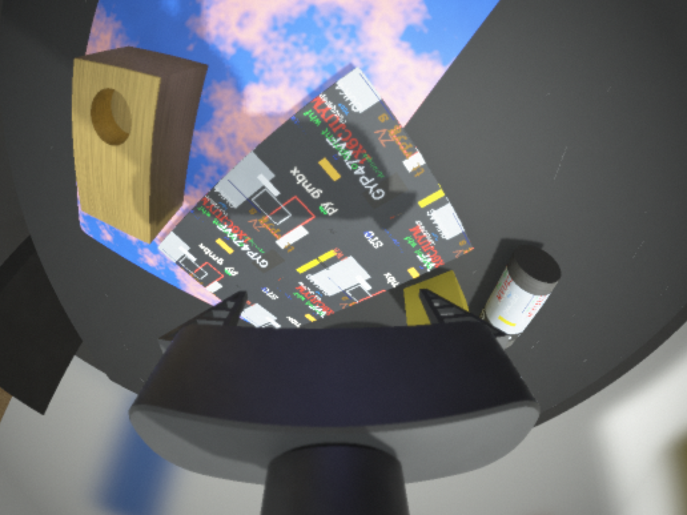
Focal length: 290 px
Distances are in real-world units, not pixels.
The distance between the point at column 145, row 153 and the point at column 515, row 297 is 285 mm.
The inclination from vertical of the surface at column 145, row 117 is 90 deg.
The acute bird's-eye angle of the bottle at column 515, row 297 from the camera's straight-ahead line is 1 deg.
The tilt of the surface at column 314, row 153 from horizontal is 0 deg.
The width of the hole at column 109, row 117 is 37 mm.
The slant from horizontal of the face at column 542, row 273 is 90 deg.
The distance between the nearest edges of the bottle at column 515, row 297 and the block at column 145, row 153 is 265 mm.
